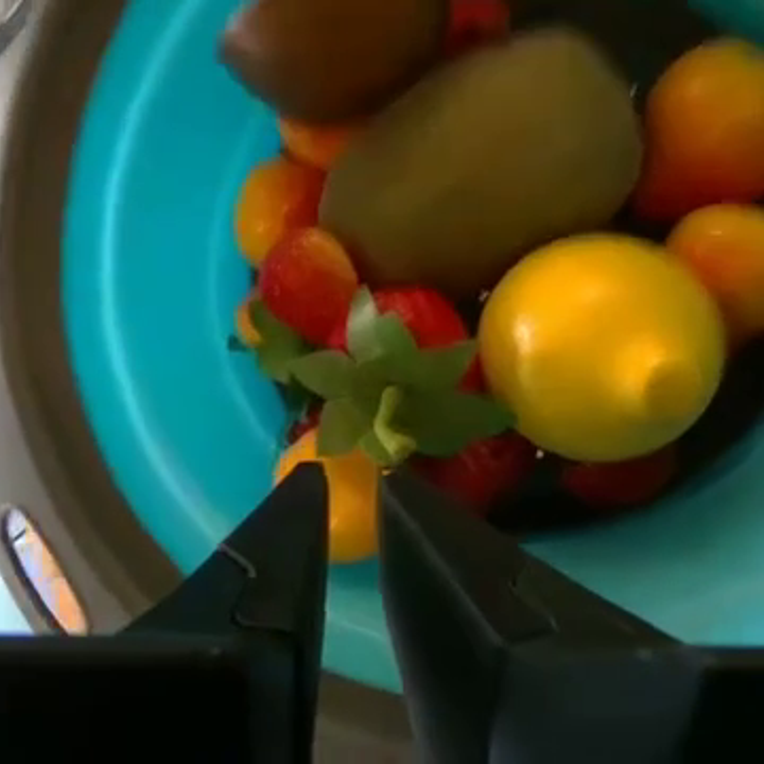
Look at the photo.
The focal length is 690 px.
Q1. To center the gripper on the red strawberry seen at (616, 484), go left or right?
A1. right

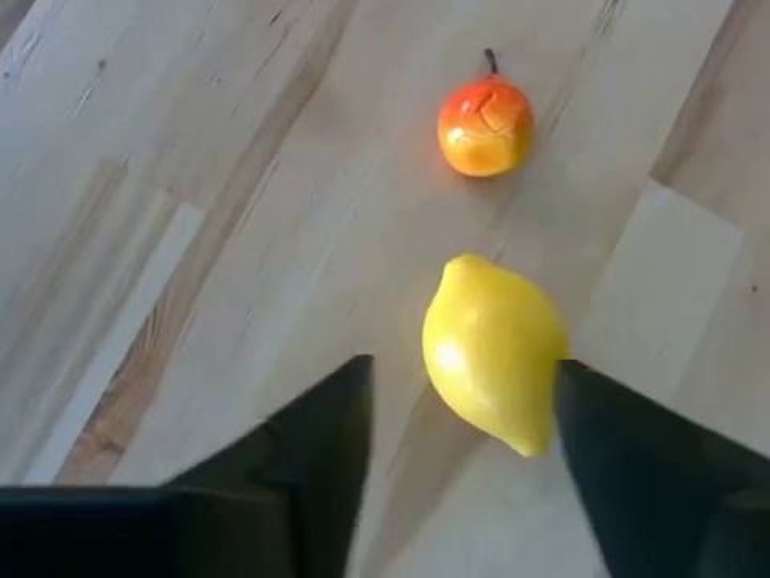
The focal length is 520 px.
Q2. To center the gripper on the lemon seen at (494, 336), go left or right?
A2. right

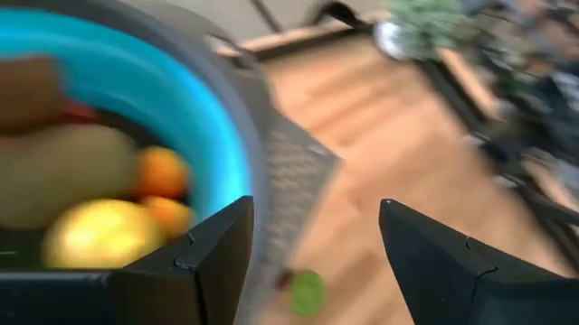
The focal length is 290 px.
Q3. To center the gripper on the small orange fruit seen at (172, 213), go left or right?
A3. left

